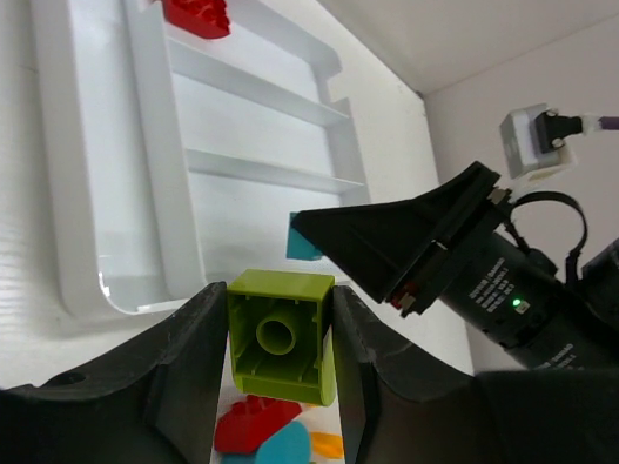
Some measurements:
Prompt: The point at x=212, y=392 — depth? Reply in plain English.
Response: Measured from the camera, the point at x=212, y=392 is 11.5 cm away.

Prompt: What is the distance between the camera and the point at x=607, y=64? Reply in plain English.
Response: Measured from the camera, the point at x=607, y=64 is 74.4 cm away.

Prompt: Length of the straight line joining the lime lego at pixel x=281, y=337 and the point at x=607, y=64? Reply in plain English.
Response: The distance separating the lime lego at pixel x=281, y=337 and the point at x=607, y=64 is roughly 82.9 cm.

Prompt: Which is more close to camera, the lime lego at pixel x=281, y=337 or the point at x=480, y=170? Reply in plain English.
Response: Depth-wise, of the lime lego at pixel x=281, y=337 and the point at x=480, y=170, the nearer is the lime lego at pixel x=281, y=337.

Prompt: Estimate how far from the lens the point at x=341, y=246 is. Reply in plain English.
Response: Relative to the camera, the point at x=341, y=246 sits at a depth of 29.0 cm.

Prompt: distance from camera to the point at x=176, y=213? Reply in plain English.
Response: The range from the camera to the point at x=176, y=213 is 29.6 cm.

